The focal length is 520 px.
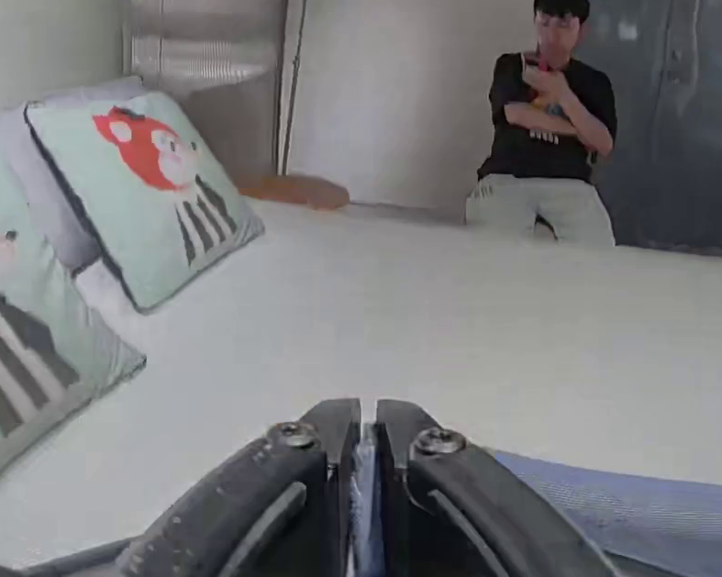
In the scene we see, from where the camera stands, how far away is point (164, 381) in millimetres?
683

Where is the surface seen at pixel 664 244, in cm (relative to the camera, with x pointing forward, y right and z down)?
(274.6, 178.9, -19.8)

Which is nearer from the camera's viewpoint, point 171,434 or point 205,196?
point 171,434

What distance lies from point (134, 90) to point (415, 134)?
1.80 metres

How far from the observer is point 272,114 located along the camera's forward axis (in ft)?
8.46

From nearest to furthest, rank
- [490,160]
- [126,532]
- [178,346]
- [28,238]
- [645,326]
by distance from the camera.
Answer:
[126,532]
[28,238]
[178,346]
[645,326]
[490,160]

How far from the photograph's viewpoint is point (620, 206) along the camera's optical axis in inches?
106.39

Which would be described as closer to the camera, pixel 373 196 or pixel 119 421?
pixel 119 421

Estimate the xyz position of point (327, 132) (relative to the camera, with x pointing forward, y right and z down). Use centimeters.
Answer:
(277.8, -18.6, -85.4)

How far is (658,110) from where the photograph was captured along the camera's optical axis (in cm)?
241.5

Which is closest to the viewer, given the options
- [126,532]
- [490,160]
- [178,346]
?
[126,532]

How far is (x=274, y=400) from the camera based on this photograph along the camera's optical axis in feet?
2.22

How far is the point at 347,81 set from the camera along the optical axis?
8.672ft

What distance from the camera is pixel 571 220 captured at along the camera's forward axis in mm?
1431

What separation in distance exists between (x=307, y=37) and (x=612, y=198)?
1.93m

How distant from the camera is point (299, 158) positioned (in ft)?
9.41

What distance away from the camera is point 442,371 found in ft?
2.49

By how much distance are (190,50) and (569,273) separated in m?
1.51

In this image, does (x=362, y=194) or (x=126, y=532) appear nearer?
(x=126, y=532)

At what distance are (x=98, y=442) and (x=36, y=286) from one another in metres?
0.20

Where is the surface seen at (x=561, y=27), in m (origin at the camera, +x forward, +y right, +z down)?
(1.512, 0.683, -0.860)

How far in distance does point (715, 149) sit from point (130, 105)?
114.78 inches

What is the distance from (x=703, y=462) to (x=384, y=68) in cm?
247.4
